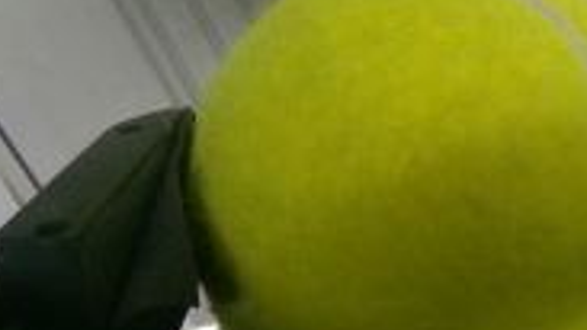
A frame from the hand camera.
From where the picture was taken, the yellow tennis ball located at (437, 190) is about 7.8 centimetres away.
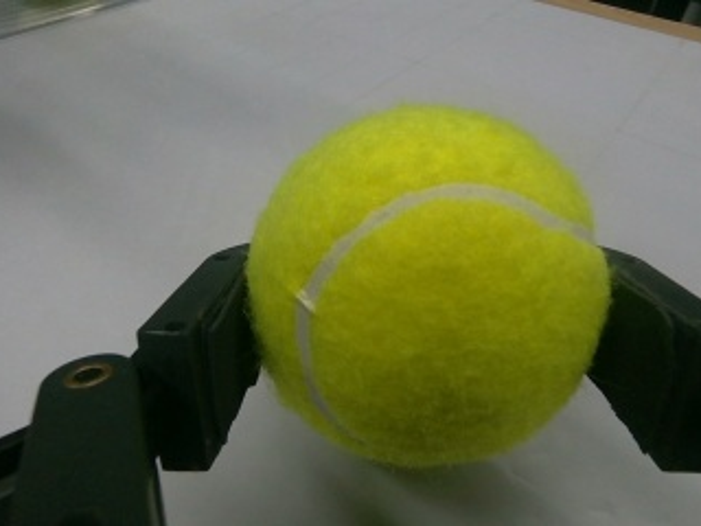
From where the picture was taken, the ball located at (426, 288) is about 5.3 centimetres away.
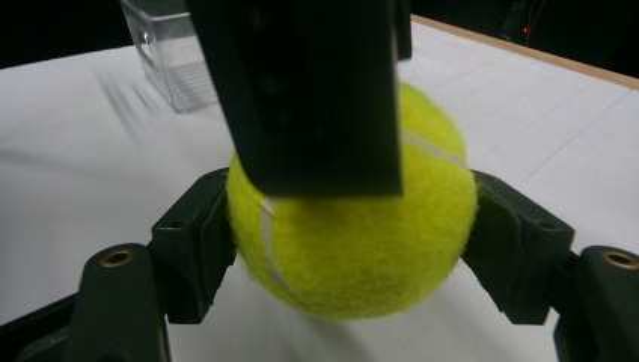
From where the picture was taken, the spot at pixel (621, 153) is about 23.4 centimetres away.
